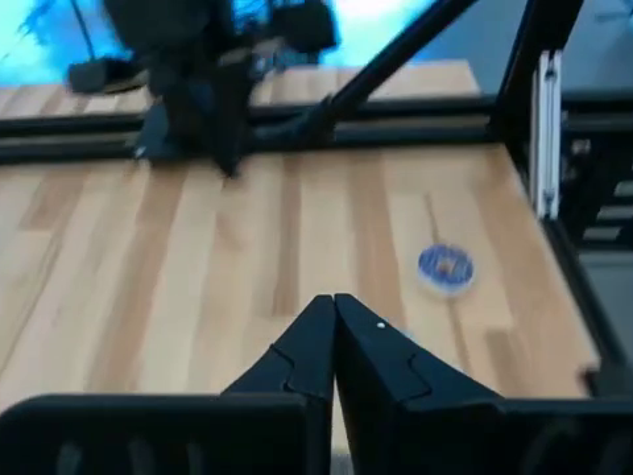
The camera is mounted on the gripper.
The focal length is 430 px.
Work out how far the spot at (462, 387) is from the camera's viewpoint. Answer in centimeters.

Estimated at 6.2 cm.

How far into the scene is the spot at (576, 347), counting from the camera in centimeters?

Maybe 33.7 cm.

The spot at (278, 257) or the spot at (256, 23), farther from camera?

The spot at (278, 257) is farther.

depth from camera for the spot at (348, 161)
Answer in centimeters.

That's 48.8 cm.

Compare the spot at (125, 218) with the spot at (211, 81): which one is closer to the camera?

The spot at (211, 81), I think.

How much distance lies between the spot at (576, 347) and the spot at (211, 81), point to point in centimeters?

They're about 33.9 cm apart.

